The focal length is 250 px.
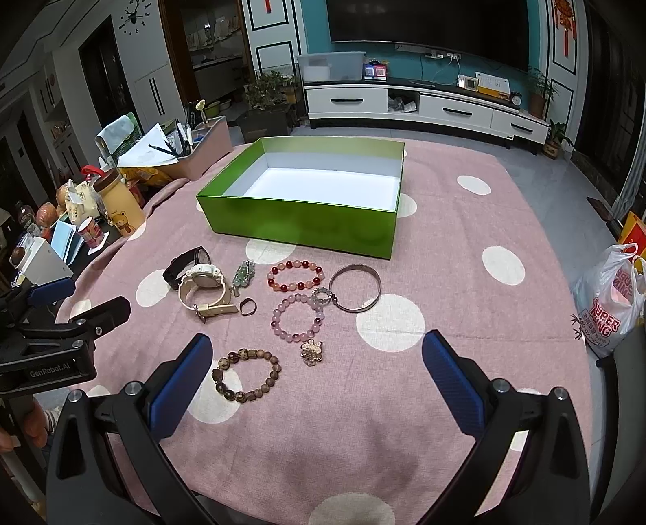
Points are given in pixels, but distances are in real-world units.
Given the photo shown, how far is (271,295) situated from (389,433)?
0.197 meters

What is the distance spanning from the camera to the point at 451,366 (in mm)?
79

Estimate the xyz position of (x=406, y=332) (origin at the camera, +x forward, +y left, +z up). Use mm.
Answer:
(241, -85, -71)

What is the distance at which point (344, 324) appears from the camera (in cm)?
25.6

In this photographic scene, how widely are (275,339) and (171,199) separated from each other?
1.397ft

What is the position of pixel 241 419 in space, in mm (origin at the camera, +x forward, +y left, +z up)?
(194, 76, -149)

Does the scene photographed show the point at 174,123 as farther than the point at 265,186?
Yes

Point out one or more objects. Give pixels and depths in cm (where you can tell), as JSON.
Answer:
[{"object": "red bead bracelet", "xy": [296, 275]}, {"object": "plastic bag", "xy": [612, 299]}, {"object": "gold charm", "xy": [311, 351], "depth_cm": 22.7}, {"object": "brown bead bracelet", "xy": [246, 376]}, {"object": "white watch", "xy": [204, 291], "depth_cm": 30.0}, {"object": "silver bangle", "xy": [355, 287]}]

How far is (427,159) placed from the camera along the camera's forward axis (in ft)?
1.557

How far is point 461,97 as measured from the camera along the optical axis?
4.316 feet

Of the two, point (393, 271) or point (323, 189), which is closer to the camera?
point (393, 271)

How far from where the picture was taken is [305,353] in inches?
9.04

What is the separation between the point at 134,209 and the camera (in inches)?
15.83

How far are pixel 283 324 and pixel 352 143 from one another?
1.052 ft

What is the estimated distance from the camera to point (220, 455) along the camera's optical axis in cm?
16.9

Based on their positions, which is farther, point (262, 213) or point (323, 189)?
point (323, 189)

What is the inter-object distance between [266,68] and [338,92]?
760 mm

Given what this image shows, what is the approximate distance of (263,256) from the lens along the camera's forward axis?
33.1 centimetres
